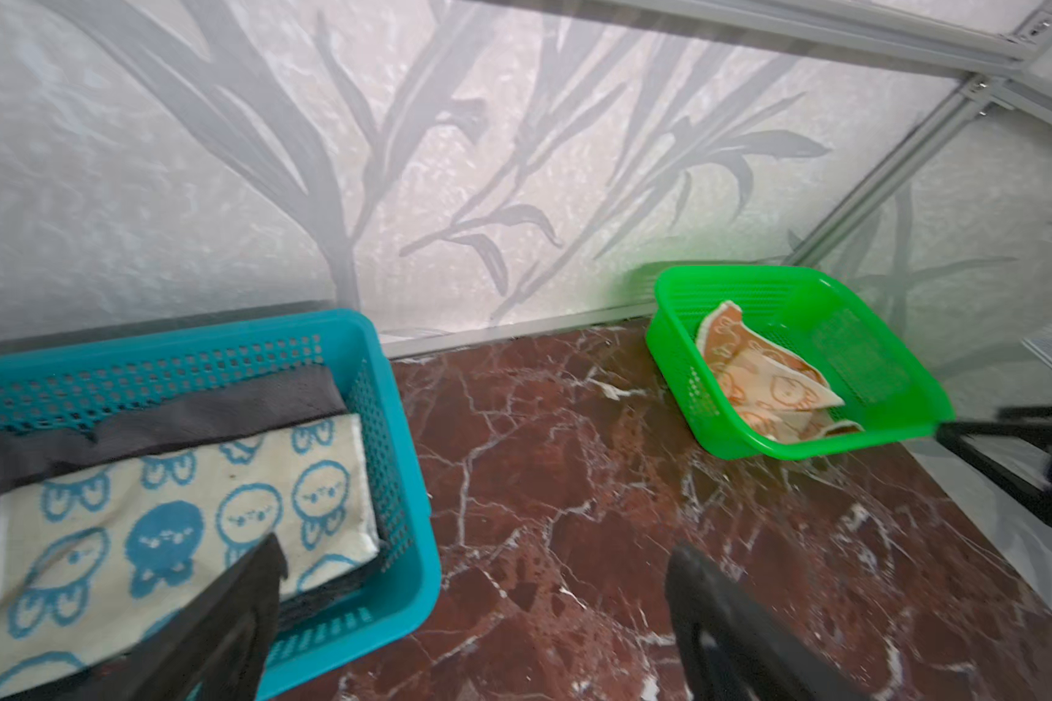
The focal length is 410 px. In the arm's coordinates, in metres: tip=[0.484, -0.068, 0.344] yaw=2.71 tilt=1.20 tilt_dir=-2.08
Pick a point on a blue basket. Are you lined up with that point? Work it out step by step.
Blue basket: at (141, 347)
Where the gripper would land if lowered vertically: (386, 680)
Offset right in the image ≈ -0.234 m
Offset up in the image ≈ 0.196 m
Image right, in the arm's axes = (cos(yaw), sin(yaw)) = (cos(2.71), sin(2.71)) = (-0.908, 0.418)
Image up, in the arm's axes = (-sin(yaw), cos(yaw)) = (-0.418, -0.908)
Move = offset right × image right + offset up × image up = -0.234 × (-0.908, 0.418) + 0.196 × (-0.418, -0.908) = (0.131, -0.276) m
Target = tip + move = (0.484, -0.068) + (0.131, -0.276) = (0.615, -0.344) m
Length of the move = √(0.131² + (-0.276)²) = 0.306 m
Lined up (within 0.02 m)? 0.306 ≥ 0.02, so no
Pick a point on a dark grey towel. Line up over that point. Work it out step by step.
Dark grey towel: at (242, 404)
Where the gripper would land if lowered vertically: (386, 680)
Offset right in the image ≈ -0.157 m
Offset up in the image ≈ 0.182 m
Image right, in the arm's axes = (cos(yaw), sin(yaw)) = (cos(2.71), sin(2.71)) = (-0.908, 0.418)
Image up, in the arm's axes = (-sin(yaw), cos(yaw)) = (-0.418, -0.908)
Move = offset right × image right + offset up × image up = -0.157 × (-0.908, 0.418) + 0.182 × (-0.418, -0.908) = (0.066, -0.231) m
Target = tip + move = (0.484, -0.068) + (0.066, -0.231) = (0.550, -0.299) m
Length of the move = √(0.066² + (-0.231)²) = 0.240 m
Lined up to begin with (within 0.02 m)? 0.240 ≥ 0.02, so no
